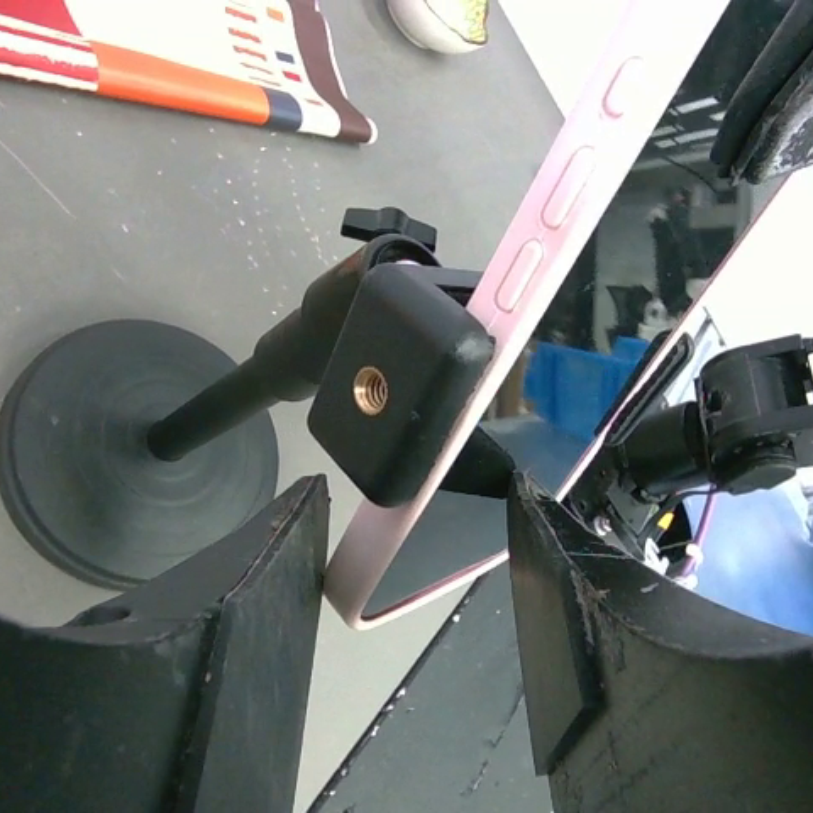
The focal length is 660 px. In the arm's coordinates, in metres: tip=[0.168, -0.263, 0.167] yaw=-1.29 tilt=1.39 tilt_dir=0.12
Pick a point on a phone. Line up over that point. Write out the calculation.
Phone: pixel (659, 34)
Spot straight below the gripper: (414, 492)
Error right in the picture ≈ -0.038 m (as if seen from straight overhead; perspective puts the point's pixel right of the landing spot)
Error up in the picture ≈ 0.024 m
Picture right, in the arm's axes = (cos(yaw), sin(yaw)) = (cos(-1.29), sin(-1.29)) = (0.277, -0.961)
Picture up, in the arm's axes = (-sin(yaw), cos(yaw)) = (0.961, 0.277)
Move = error right × picture right + error up × picture up = -0.038 × (0.277, -0.961) + 0.024 × (0.961, 0.277) = (0.013, 0.043) m
New position = tip + move = (0.168, -0.263) + (0.013, 0.043) = (0.181, -0.220) m
Length of the move = √(0.013² + 0.043²) = 0.045 m
Already lined up (within 0.02 m)? 0.045 ≥ 0.02, so no
